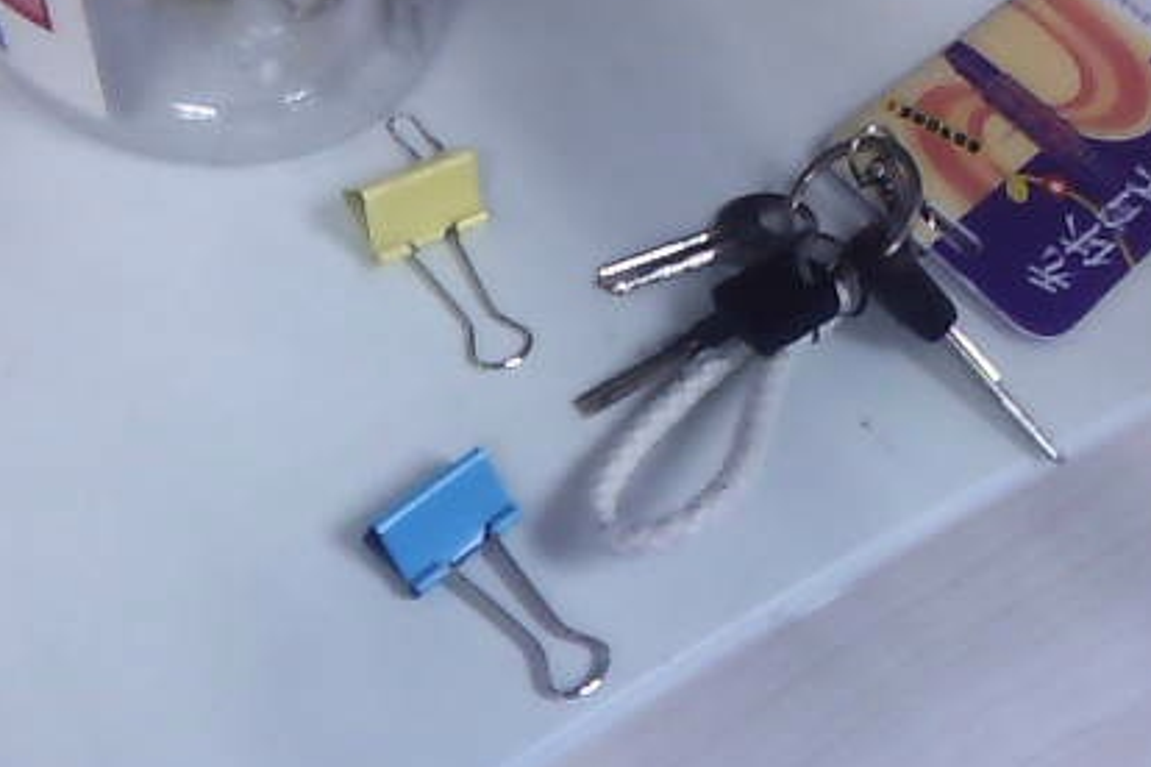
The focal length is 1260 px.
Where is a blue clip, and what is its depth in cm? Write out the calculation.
Position in the image: (451, 518)
Endpoints: (420, 485), (560, 695)
Size in the image = √((560 - 420)² + (695 - 485)²) = 252 px
Actual size ≈ 4.5 cm
Distance = focal length × actual size / size in the image = 1260 × 4.5 / 252 = 22.5 cm
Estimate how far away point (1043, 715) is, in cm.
30.7
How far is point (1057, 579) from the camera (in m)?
0.324
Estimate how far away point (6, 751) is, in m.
0.206
